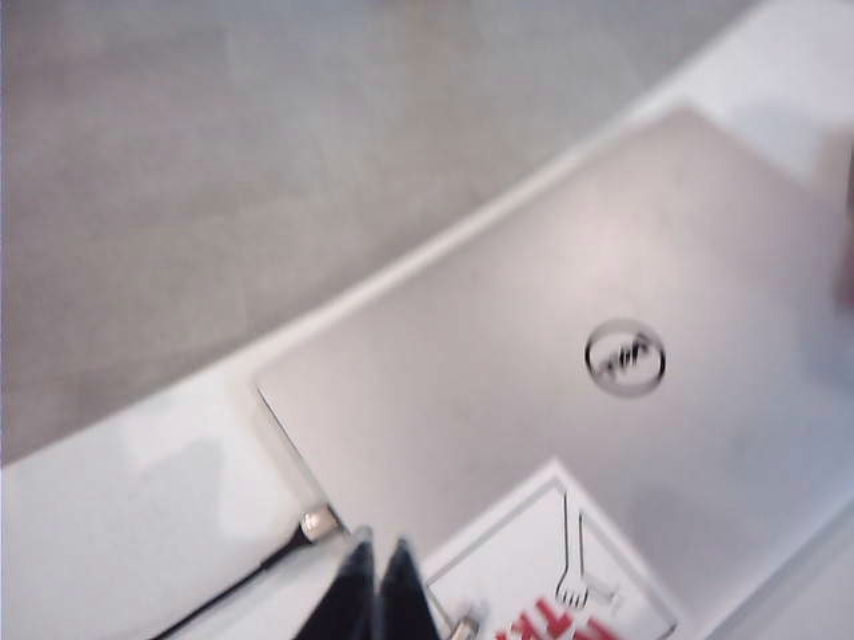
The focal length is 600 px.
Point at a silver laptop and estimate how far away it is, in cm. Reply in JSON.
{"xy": [645, 330], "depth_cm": 32.1}
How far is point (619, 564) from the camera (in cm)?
26.7
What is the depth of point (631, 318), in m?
0.325
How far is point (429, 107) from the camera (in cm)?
138.5
